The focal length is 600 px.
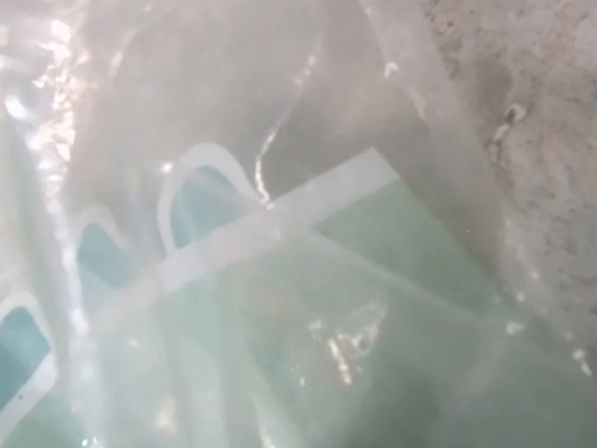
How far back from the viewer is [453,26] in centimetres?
9.3

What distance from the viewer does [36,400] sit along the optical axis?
0.126 metres

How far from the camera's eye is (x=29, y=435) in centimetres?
12.8

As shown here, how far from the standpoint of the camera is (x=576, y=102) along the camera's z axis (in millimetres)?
86

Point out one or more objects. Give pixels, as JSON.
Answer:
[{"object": "bag", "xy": [160, 299]}]

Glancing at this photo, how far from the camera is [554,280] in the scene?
0.293ft

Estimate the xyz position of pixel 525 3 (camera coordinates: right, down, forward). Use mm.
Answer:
(34, -31, 88)

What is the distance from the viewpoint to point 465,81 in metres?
0.093

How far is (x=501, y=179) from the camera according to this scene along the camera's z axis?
9.2 cm

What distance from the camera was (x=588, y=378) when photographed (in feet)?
0.291
